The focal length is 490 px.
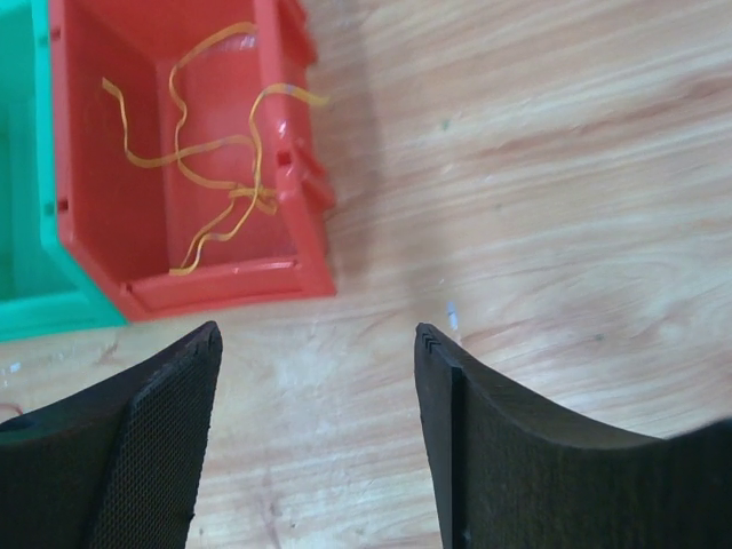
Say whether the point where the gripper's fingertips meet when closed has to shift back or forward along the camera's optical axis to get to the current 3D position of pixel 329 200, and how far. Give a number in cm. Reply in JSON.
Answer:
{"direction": "forward", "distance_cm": 11.0}

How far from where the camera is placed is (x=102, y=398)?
0.085 meters

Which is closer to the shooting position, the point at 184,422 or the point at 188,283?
the point at 184,422

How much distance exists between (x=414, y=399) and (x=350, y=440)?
4.2 centimetres

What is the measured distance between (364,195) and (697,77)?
6.88 inches

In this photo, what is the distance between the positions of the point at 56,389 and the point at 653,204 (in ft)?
1.200

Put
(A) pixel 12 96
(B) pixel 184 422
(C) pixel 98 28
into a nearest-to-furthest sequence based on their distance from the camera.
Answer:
(B) pixel 184 422, (C) pixel 98 28, (A) pixel 12 96

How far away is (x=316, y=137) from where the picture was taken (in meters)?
0.286

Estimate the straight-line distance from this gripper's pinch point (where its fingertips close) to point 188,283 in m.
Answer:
0.126

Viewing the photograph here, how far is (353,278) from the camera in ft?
0.902

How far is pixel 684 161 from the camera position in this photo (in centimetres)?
24.7

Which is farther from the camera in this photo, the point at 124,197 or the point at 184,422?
the point at 124,197

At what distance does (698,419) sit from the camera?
9.29 inches

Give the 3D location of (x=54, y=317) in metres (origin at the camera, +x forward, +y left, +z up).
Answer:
(0.270, 0.178, -0.025)

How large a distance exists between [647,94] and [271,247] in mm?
212

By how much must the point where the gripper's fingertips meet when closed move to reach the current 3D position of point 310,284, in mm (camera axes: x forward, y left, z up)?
(93, 13, 14)

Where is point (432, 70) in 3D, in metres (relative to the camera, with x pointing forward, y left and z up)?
(0.276, -0.037, 0.114)

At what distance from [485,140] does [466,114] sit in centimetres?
1.8

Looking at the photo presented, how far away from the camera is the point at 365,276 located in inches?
10.78

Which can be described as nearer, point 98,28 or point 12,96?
point 98,28

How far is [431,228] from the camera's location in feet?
0.881

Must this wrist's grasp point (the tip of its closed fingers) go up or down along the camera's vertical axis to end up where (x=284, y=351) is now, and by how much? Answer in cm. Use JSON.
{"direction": "down", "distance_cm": 2.5}

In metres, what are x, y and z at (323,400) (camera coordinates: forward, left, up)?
(0.273, 0.024, -0.070)

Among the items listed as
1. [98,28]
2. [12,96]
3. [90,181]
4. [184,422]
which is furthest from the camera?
[12,96]

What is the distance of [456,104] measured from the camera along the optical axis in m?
0.272

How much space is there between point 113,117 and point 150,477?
23.1 cm

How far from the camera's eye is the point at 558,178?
0.845 feet
